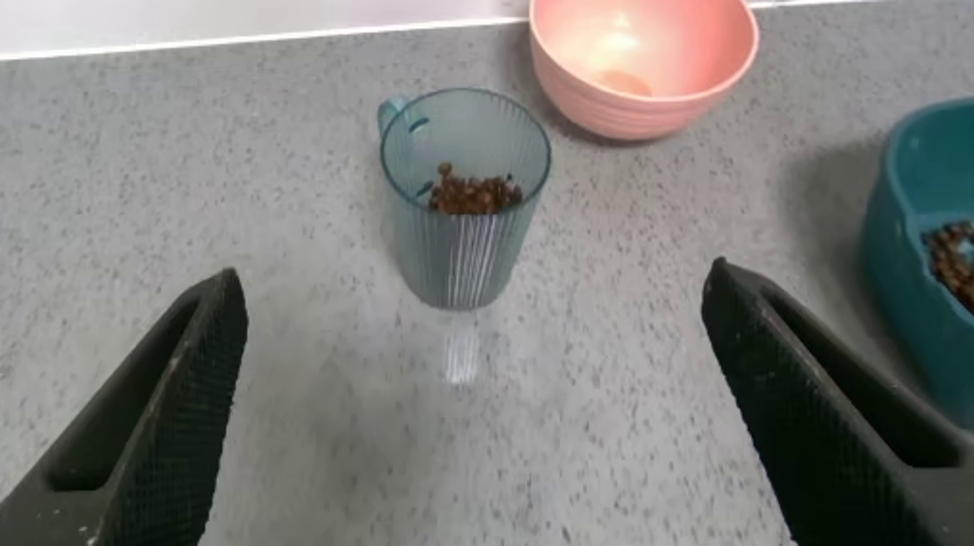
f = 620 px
Grasp planning: width of the cup @ (x=466, y=228)? Tell me briefly.

Best guess: 3 in.

How long is the cup @ (x=466, y=228), as best you can tell? Tell me briefly.

5 in or so.

